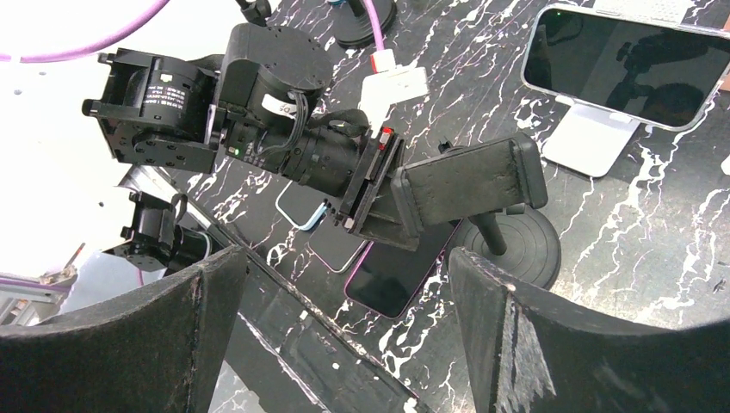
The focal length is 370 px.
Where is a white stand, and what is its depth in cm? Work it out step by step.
Position in the image: (590, 138)
Endpoints: (562, 119), (617, 156)
Size in pixels = sqrt((617 - 562)^2 + (156 - 119)^2) = 66 px
Physical size: about 6.7 cm
Depth = focal length * physical size / size in pixels = 370 * 6.7 / 66 = 37.6 cm
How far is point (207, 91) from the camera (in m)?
0.275
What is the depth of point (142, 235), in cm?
44.4
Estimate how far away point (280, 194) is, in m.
0.538
